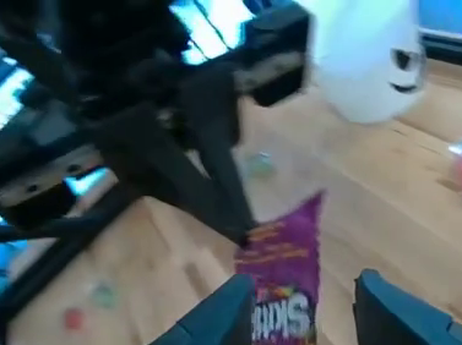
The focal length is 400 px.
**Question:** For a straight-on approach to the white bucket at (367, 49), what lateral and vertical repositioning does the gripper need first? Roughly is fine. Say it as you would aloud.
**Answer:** right: eighty-four millimetres / up: seventy-six millimetres

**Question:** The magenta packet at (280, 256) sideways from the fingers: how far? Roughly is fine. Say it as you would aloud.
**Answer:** left: seven millimetres

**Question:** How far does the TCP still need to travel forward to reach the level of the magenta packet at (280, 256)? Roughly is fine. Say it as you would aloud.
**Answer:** forty-five millimetres

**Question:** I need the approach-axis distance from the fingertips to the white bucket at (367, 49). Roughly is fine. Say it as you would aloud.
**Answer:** three hundred twenty-five millimetres

